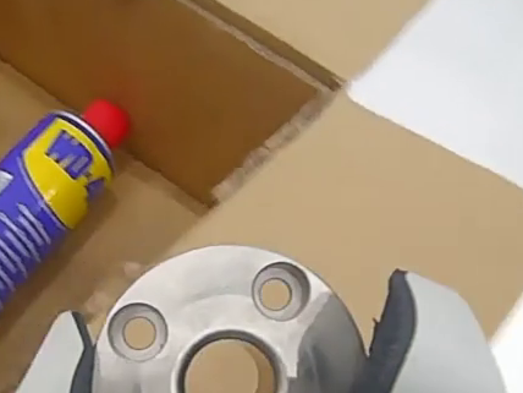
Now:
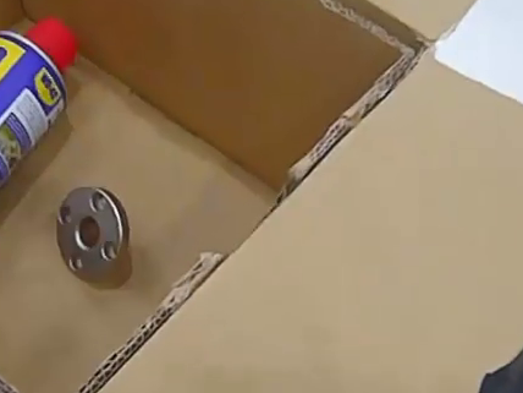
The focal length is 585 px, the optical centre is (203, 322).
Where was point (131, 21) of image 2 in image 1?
[90, 62]
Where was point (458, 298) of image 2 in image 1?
[355, 306]
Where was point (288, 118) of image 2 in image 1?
[230, 151]
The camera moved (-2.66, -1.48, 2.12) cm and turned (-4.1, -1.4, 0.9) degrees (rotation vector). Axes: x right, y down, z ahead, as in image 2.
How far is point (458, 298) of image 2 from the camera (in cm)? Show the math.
Same point in image 1: (355, 306)
Lens distortion: too large to triangulate
Depth by eye ≈ 20.7 cm
